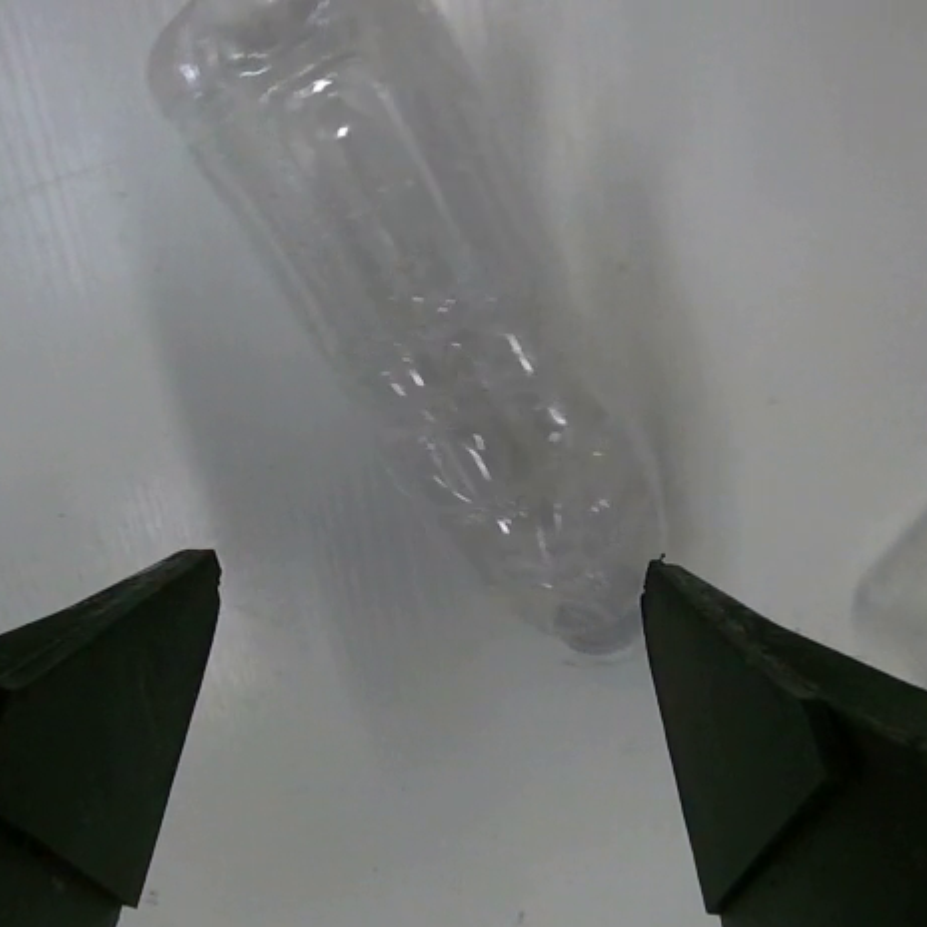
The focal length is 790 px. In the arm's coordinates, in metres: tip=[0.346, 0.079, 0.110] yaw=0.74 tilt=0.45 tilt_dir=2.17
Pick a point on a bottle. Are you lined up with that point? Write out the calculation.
Bottle: pixel (330, 118)
Where the gripper would land: (417, 404)
Gap right in the image ≈ -0.021 m
Gap up in the image ≈ 0.079 m
Image right, in the arm's axes = (cos(yaw), sin(yaw)) = (cos(0.74), sin(0.74)) = (0.738, 0.674)
Image up, in the arm's axes = (-sin(yaw), cos(yaw)) = (-0.674, 0.738)
Move = gap right × image right + gap up × image up = -0.021 × (0.738, 0.674) + 0.079 × (-0.674, 0.738) = (-0.069, 0.044) m
Target = tip + move = (0.346, 0.079) + (-0.069, 0.044) = (0.277, 0.123) m
Length of the move = √((-0.069)² + 0.044²) = 0.082 m
Lined up (within 0.02 m)? 0.082 ≥ 0.02, so no
